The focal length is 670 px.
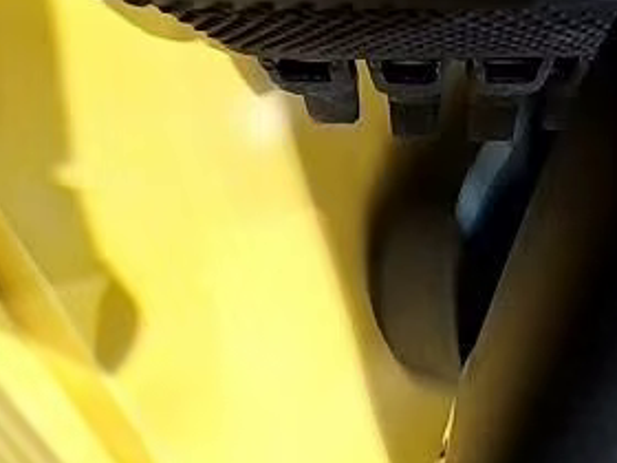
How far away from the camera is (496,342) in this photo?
72 millimetres

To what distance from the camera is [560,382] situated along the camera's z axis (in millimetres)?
63

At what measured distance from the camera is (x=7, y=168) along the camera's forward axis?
0.163 m

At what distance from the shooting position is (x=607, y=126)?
2.25 inches

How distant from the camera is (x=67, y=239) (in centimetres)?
18.1

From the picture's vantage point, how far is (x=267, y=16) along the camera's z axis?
78mm

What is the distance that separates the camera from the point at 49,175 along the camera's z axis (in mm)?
171

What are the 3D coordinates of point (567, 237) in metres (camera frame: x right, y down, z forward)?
(0.025, 0.001, 0.061)

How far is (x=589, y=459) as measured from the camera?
64mm

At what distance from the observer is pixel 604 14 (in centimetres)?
6.8
